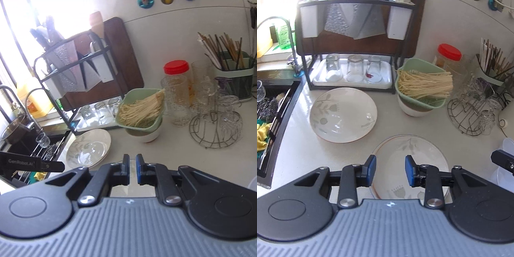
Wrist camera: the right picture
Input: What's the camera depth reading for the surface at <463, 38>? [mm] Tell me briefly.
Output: I'd estimate 436 mm.
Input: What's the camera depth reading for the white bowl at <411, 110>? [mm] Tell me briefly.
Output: I'd estimate 395 mm.
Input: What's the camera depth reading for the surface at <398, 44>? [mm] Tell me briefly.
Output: I'd estimate 420 mm.
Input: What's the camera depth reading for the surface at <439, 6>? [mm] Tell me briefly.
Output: I'd estimate 342 mm.
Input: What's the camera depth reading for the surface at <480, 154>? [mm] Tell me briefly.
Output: I'd estimate 423 mm.
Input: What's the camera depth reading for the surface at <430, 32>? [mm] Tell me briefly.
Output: I'd estimate 433 mm.
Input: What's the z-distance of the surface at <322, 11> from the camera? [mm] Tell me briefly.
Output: I'd say 246 mm.
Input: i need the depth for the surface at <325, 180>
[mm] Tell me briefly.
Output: Its depth is about 82 mm.
